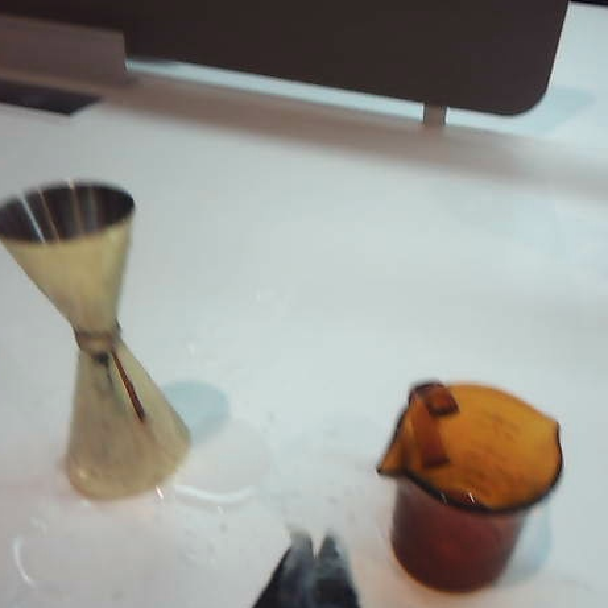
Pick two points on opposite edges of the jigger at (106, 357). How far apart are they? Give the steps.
Actual size ≈ 12.7 cm
Endpoints: (52, 186), (147, 488)
Size in pixels = √((147 - 52)² + (488 - 186)²) = 317 px
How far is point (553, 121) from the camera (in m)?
0.636
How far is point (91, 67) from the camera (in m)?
0.623
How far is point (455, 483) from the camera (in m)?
0.264
